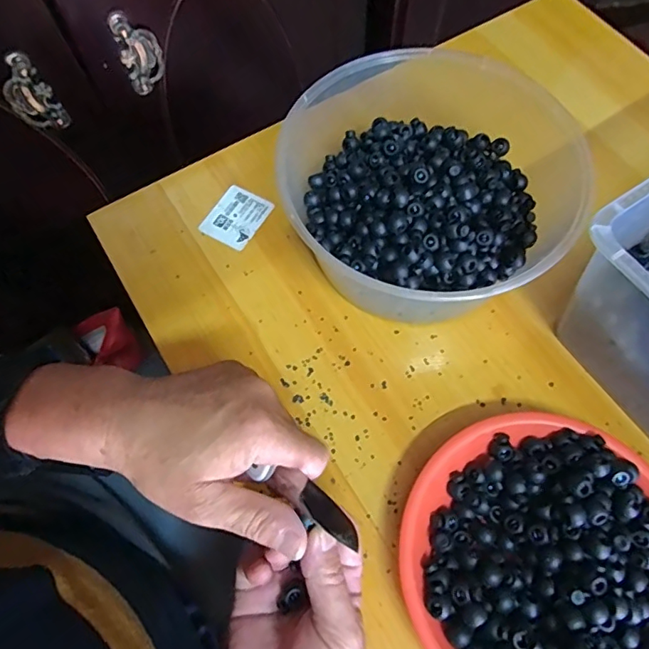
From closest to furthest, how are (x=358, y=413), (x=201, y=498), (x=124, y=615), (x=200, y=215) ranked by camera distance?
(x=201, y=498) < (x=124, y=615) < (x=358, y=413) < (x=200, y=215)

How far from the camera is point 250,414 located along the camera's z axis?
11.18 inches

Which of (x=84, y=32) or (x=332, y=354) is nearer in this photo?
(x=332, y=354)

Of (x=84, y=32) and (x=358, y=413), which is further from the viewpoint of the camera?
(x=84, y=32)

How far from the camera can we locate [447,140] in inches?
17.41

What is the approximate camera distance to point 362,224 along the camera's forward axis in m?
0.414

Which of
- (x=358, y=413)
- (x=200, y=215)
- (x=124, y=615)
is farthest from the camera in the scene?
(x=200, y=215)

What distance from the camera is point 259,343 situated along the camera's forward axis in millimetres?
432

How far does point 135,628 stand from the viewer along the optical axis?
325 millimetres

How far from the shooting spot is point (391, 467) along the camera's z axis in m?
0.390

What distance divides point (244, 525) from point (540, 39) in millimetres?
564

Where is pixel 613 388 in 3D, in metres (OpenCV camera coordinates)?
(0.228, 0.051, 0.403)

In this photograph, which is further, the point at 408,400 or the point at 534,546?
the point at 408,400

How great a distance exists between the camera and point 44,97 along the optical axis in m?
0.511

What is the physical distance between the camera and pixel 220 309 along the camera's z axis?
1.459ft

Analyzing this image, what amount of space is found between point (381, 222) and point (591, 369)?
20.6 centimetres

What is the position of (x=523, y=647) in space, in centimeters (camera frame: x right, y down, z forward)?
(12.2, 19.8, 31.4)

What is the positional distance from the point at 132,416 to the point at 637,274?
298 millimetres

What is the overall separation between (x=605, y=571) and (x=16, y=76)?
0.630 meters

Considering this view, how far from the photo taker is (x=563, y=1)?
571mm

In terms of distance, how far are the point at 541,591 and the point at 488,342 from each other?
184 mm

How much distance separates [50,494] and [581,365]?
1.504 feet

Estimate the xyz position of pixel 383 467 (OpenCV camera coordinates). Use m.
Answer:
(0.045, 0.109, 0.390)
